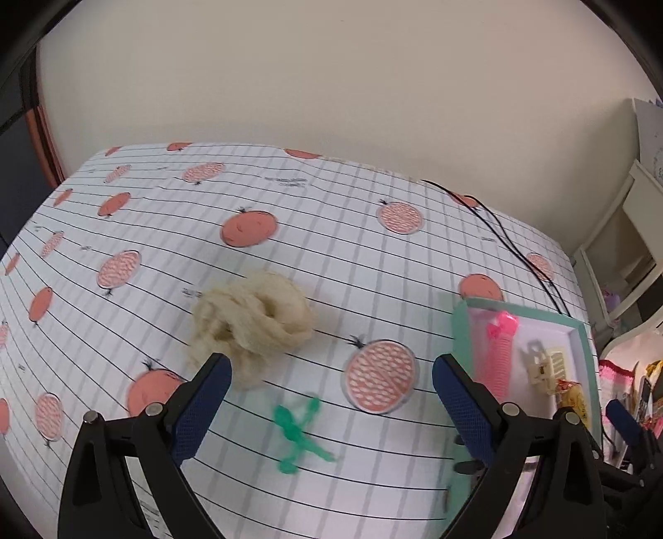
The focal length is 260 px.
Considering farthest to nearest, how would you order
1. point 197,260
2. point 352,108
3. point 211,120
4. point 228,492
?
1. point 211,120
2. point 352,108
3. point 197,260
4. point 228,492

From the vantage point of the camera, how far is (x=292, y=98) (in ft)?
1.216

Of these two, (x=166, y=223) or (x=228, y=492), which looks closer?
(x=228, y=492)

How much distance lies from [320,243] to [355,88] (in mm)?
294

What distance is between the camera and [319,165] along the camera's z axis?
383 mm

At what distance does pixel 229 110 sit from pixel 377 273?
1.497ft

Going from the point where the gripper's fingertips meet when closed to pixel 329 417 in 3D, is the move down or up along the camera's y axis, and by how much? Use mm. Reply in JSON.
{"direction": "down", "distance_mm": 69}

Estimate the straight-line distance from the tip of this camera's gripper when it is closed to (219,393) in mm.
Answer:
60

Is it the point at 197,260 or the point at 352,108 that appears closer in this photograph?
the point at 197,260

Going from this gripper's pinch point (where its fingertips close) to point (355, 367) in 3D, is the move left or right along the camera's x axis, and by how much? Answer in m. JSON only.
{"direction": "right", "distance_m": 0.021}

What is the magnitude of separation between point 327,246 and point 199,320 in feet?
0.515

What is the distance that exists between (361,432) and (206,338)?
14.2 centimetres

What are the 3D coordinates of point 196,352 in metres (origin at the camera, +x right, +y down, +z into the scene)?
(-0.110, 0.055, 0.183)

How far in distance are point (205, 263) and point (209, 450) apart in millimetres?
188

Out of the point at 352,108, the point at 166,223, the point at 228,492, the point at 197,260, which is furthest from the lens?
the point at 352,108

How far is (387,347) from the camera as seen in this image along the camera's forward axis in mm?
220

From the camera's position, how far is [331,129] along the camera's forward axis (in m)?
0.408

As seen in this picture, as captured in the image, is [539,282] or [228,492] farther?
[539,282]

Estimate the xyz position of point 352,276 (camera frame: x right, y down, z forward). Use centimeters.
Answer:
(2.3, -0.9, 26.2)

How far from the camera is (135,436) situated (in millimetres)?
48

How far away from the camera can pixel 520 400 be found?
190 millimetres

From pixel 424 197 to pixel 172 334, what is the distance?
0.385 meters

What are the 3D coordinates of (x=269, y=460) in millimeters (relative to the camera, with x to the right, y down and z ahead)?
(-46, 132, 156)

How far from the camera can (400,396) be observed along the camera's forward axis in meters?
0.195

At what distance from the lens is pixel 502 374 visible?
7.22 inches

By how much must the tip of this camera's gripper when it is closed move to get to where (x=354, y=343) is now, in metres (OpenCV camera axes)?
(0.021, 0.016, 0.090)

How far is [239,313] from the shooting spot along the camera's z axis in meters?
0.170
